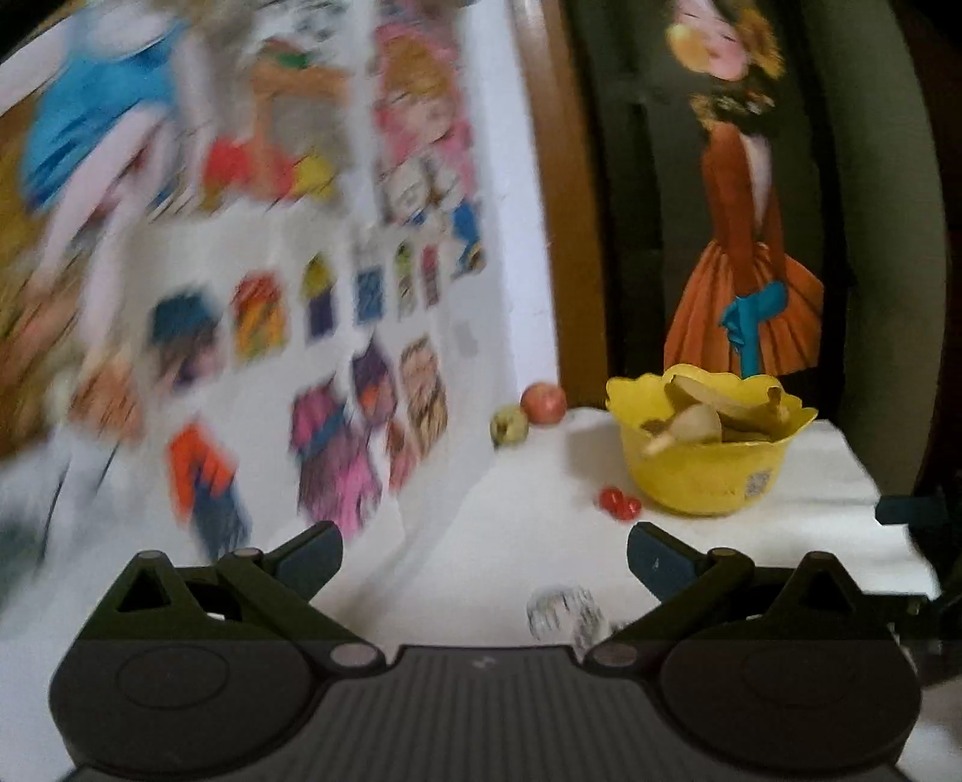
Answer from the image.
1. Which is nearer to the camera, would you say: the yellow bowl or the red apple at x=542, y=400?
the yellow bowl
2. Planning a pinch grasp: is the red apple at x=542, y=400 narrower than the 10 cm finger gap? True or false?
true
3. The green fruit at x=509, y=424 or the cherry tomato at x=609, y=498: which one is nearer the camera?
the cherry tomato
